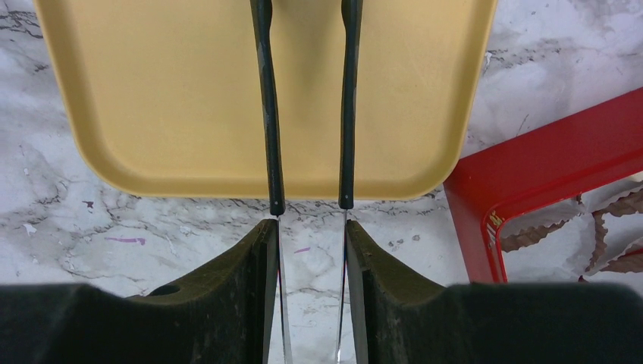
Input: To get rid of the part of the red box located at x=579, y=153 with a single half-width crop, which side should I cut away, right or left?
a. left b. right
Output: b. right
Input: To shove the red box located at x=579, y=153 toward the middle of the image, which side of it do you press on, right or left?
a. left b. right
Output: b. right
